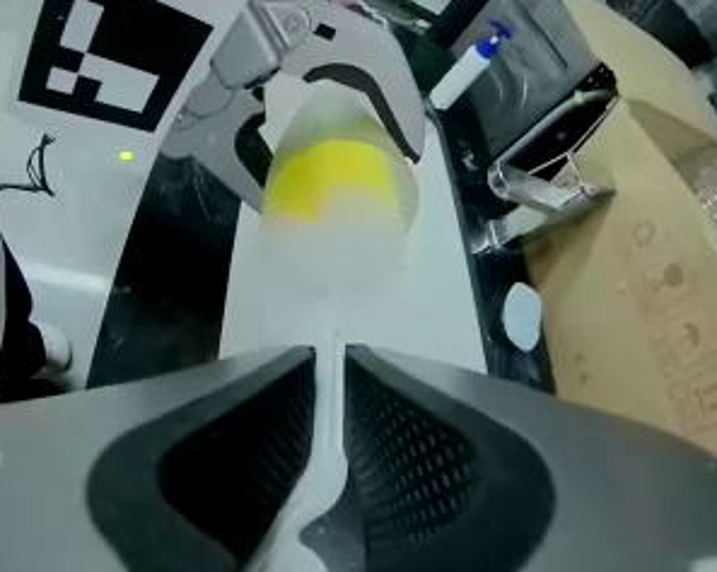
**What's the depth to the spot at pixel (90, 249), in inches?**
38.5 inches

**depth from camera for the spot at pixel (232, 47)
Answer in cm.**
10.1 centimeters

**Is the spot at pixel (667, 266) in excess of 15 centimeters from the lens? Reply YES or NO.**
YES

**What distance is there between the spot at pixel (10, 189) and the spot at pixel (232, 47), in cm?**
135.4 centimeters

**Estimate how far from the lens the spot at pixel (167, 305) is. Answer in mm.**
271 millimeters

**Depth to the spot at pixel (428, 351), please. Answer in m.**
0.400 meters

